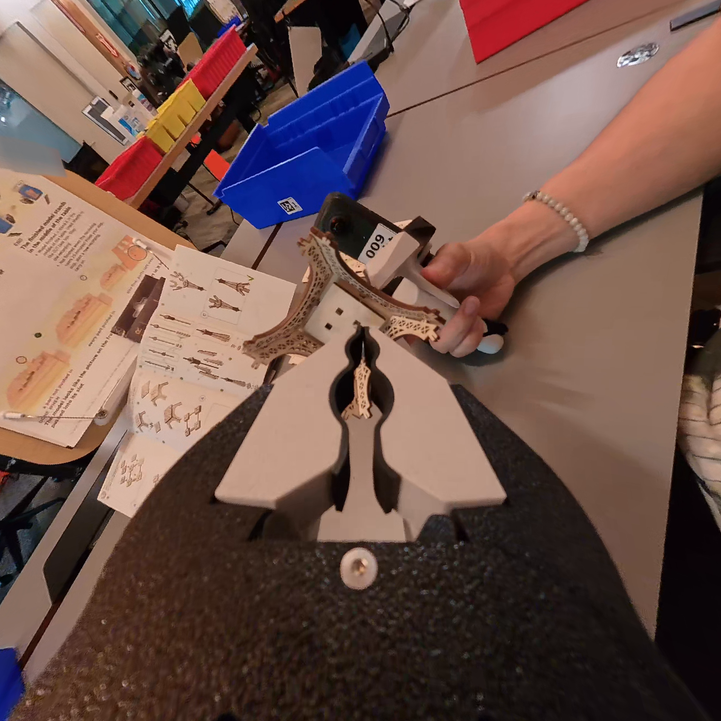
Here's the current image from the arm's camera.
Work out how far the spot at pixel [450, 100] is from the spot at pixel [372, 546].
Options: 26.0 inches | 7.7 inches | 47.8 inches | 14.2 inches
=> 26.0 inches
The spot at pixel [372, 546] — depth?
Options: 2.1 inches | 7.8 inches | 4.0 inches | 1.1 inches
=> 2.1 inches
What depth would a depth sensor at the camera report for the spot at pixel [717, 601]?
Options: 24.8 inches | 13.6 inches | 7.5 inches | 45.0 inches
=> 7.5 inches
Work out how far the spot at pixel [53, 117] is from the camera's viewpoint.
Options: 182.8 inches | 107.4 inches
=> 182.8 inches
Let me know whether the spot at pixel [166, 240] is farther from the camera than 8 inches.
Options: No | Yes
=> Yes
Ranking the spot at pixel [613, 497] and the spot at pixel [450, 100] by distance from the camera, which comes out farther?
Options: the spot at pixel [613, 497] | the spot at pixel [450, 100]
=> the spot at pixel [450, 100]
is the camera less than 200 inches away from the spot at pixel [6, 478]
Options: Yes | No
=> Yes
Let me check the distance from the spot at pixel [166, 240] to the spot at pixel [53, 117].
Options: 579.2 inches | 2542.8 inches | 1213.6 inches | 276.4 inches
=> 276.4 inches
